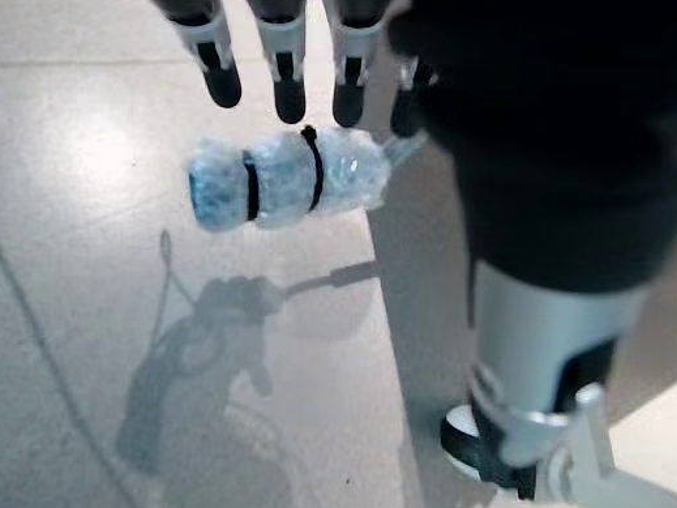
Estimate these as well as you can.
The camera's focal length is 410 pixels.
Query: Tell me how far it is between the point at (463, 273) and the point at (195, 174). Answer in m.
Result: 0.519 m
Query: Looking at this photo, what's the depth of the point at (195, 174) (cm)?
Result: 17.9 cm
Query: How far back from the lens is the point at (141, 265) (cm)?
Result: 44.5 cm
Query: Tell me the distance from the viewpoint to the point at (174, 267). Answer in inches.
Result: 18.0 in
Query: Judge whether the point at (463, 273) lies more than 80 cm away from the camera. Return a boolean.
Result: false
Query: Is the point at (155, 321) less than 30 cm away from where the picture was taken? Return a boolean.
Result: false
